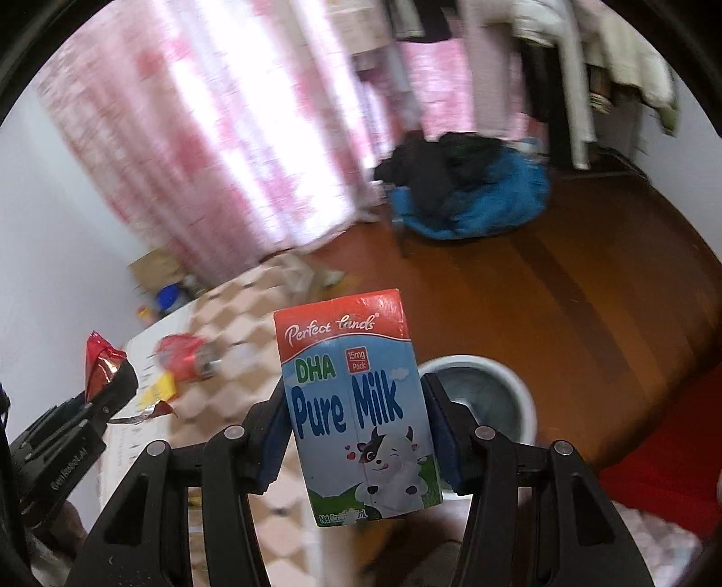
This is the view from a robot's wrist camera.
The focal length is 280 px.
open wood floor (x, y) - (564, 294)
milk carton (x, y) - (356, 406)
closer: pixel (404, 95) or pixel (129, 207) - Pixel (404, 95).
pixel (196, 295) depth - 1.000 meters.
